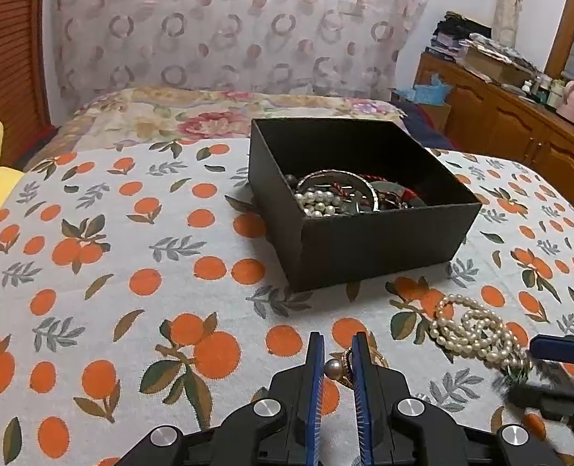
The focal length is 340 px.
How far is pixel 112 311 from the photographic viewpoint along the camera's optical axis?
0.174 meters

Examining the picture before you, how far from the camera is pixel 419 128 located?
1240 mm

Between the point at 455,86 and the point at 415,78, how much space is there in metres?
0.453

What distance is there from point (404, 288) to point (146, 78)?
2070mm

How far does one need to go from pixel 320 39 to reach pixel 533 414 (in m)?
2.134

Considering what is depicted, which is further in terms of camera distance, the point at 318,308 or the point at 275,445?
the point at 318,308

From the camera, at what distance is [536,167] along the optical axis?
120.7 cm

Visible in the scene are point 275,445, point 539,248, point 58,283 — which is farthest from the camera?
point 539,248

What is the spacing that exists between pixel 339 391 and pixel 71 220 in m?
0.231

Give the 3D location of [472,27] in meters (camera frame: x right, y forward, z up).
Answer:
(1.096, 1.598, 1.343)

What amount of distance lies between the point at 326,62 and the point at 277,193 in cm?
203.7

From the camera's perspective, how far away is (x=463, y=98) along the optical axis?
1639 millimetres

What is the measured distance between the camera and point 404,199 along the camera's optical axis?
0.836 ft

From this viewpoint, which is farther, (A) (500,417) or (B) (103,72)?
(B) (103,72)

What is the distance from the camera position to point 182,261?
20.9 cm

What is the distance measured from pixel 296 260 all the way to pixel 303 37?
202.8cm

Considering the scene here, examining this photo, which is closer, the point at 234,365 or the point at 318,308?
the point at 234,365

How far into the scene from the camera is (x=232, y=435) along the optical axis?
0.067 metres

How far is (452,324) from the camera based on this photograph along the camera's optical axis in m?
0.183

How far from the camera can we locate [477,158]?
0.404 metres

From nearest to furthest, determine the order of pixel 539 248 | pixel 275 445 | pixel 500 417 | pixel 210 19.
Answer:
pixel 275 445
pixel 500 417
pixel 539 248
pixel 210 19

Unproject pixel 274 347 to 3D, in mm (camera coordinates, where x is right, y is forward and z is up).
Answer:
(-7, 169, -59)

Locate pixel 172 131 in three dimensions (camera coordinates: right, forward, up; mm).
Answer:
(-374, 1008, 325)
